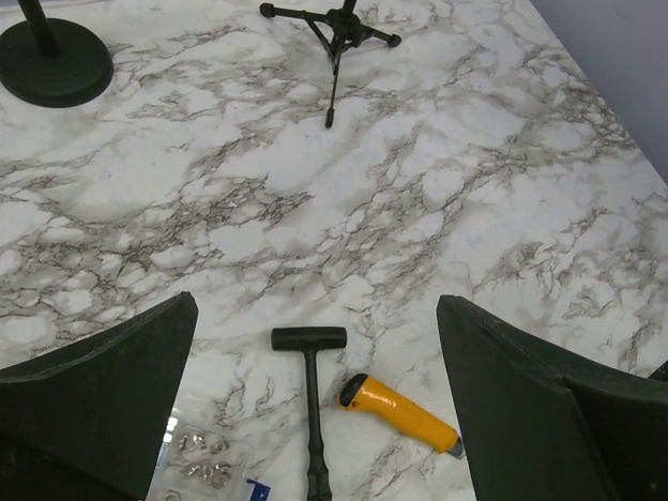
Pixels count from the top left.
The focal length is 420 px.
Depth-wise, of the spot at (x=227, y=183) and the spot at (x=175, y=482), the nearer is the spot at (x=175, y=482).
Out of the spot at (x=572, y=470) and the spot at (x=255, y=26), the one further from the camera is the spot at (x=255, y=26).
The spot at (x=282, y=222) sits 46.1 cm from the camera.
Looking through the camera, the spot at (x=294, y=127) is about 51.0 cm away.
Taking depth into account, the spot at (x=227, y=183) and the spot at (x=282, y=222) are 7.3 cm apart.
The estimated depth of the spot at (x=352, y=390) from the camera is 39.2 cm.
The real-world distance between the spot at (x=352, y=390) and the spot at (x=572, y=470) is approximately 34.0 cm.
